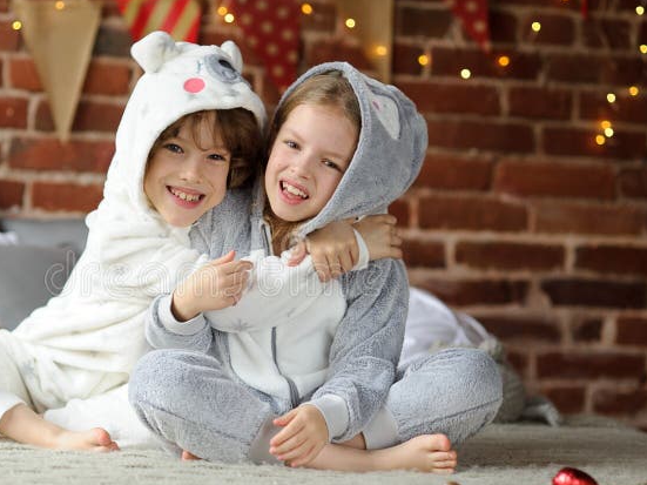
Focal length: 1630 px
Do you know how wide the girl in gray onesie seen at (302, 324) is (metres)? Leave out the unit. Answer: 0.54
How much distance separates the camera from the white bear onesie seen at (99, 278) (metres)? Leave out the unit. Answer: 2.74
